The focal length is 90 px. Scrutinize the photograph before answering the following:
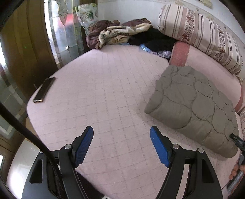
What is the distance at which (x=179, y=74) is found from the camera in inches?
12.29

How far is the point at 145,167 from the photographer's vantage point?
19.2cm

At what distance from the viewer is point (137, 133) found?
0.25 metres

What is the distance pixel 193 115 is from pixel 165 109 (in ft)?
0.28

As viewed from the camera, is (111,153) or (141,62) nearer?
(111,153)

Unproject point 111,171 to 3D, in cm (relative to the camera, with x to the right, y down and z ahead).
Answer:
(-2.6, 16.6, 18.2)

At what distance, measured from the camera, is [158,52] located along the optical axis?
0.57m

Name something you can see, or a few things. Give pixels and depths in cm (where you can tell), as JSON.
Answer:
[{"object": "phone", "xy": [43, 90], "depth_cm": 31.4}, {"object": "pink quilted bed", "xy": [107, 95], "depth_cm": 32.8}, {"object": "wooden door", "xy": [26, 46]}]

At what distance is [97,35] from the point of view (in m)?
0.60

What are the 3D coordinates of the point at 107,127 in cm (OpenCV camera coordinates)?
(-4.1, 7.0, 25.1)

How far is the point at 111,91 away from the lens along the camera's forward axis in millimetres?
341

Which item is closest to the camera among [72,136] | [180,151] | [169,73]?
[180,151]

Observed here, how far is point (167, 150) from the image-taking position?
6.6cm

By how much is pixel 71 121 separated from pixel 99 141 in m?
0.11

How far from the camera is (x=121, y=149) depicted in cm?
21.7

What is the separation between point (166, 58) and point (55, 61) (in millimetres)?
943

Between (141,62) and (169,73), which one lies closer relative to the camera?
(169,73)

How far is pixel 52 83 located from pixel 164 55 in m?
0.72
